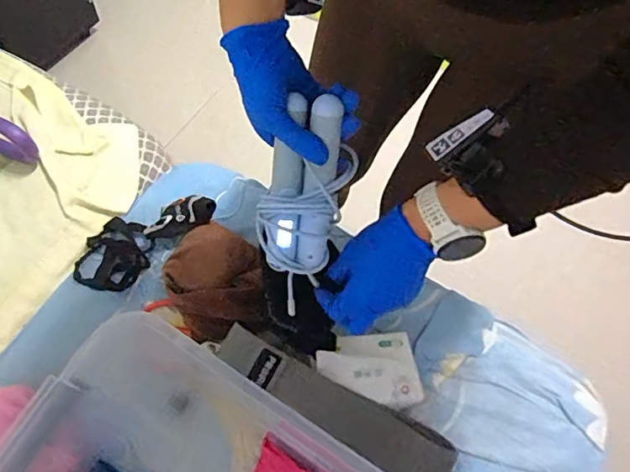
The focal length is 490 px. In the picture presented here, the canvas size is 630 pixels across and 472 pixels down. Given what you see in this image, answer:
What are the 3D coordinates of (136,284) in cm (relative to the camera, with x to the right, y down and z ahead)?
(-29.3, 7.8, 76.9)

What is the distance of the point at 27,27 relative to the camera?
128.4 centimetres

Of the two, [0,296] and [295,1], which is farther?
[0,296]

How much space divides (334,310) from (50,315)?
1.664ft

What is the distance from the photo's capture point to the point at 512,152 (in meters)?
0.445

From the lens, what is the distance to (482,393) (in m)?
0.773

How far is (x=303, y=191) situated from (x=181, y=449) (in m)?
0.440

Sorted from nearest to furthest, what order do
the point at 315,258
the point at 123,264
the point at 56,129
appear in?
the point at 315,258
the point at 123,264
the point at 56,129

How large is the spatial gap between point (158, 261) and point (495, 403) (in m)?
0.532

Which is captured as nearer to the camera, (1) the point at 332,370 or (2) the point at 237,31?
(2) the point at 237,31

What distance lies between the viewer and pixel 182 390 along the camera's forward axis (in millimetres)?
694

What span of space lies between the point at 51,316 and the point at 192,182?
0.326 meters

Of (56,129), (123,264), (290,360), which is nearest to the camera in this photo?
(290,360)

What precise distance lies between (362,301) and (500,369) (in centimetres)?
36.7

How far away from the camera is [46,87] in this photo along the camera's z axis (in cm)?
93.0

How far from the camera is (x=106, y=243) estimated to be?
791 mm

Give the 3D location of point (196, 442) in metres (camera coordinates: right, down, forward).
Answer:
(-0.170, 0.281, 0.699)

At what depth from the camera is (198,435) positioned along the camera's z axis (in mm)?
702

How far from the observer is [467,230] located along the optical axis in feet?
1.437

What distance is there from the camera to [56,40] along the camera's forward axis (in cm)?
138.7

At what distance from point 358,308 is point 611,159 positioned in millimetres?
243

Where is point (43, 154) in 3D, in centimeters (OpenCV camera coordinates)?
(-53.5, -15.6, 86.6)
